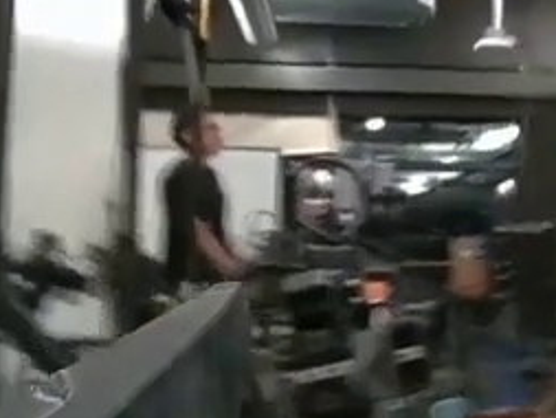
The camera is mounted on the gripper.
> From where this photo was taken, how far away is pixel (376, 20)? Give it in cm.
Approximately 481.1 centimetres
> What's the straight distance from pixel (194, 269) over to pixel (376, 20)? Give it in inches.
Approximately 103.5 inches
